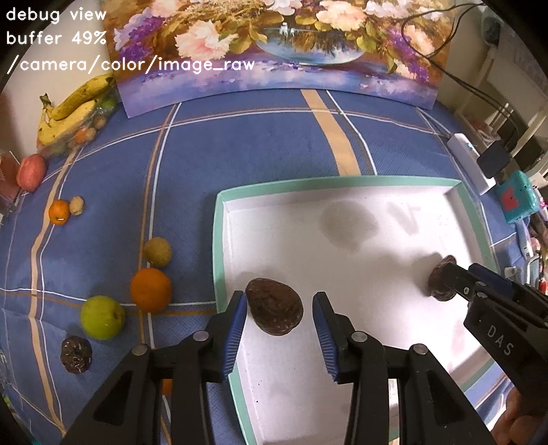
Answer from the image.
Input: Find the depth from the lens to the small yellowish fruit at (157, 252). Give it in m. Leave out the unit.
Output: 0.150
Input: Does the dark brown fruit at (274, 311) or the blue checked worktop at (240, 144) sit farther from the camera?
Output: blue checked worktop
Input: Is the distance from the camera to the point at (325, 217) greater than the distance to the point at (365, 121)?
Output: No.
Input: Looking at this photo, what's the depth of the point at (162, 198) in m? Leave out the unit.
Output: 0.185
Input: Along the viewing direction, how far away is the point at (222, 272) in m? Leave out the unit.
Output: 0.143
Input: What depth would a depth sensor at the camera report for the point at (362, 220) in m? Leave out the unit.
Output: 0.187
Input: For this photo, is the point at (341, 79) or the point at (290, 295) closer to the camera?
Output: point at (290, 295)
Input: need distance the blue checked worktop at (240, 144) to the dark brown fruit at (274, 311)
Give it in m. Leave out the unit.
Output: 0.177
